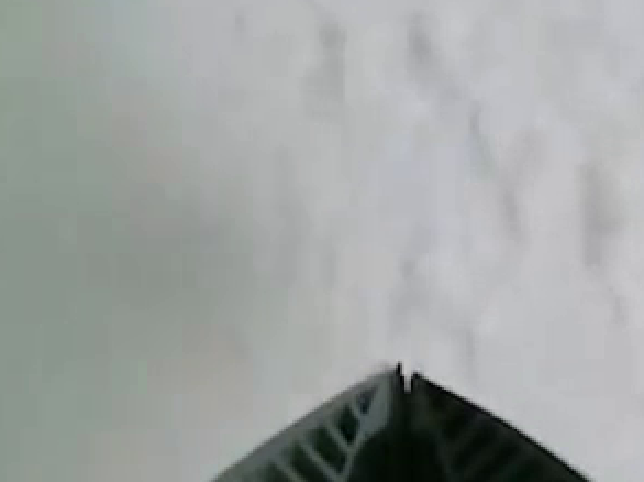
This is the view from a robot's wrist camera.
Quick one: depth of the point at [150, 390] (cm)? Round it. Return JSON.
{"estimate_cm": 23}
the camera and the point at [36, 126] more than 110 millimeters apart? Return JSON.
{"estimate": true}
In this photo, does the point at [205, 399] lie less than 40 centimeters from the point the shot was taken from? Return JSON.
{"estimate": true}
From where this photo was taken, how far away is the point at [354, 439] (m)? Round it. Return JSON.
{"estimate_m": 0.12}
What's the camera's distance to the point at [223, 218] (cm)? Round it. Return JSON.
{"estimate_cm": 23}
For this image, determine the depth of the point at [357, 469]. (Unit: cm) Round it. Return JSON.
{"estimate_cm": 11}
